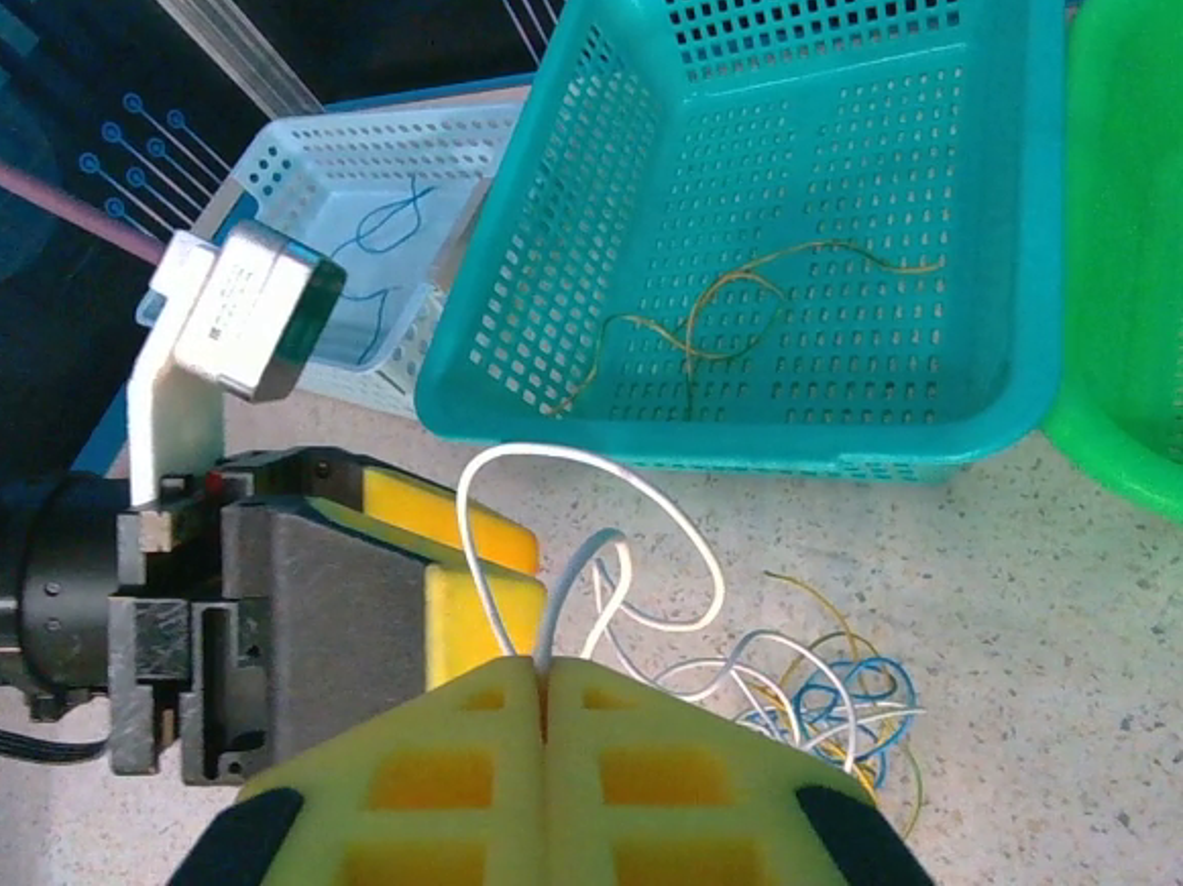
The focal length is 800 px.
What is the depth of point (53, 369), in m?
0.713
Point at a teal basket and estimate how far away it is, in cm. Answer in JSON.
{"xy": [768, 80], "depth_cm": 51.5}
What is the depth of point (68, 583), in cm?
19.4
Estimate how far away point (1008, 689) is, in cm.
29.9
